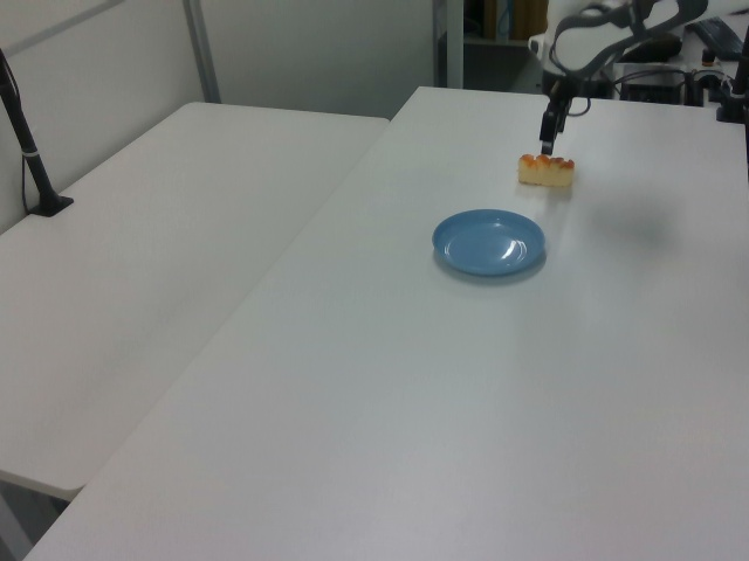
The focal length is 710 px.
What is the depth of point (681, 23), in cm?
102.6
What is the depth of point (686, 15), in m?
1.010
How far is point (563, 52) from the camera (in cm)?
114.9
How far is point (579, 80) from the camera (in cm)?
131.5
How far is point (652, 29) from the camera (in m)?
1.049
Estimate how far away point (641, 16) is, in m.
1.047
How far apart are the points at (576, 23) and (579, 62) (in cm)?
5.9
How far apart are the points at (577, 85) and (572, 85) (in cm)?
1.2
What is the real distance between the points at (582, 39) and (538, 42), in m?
0.210
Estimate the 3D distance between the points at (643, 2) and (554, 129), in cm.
32.9
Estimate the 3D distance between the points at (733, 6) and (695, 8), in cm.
5.0
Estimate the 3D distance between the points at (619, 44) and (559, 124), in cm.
28.4
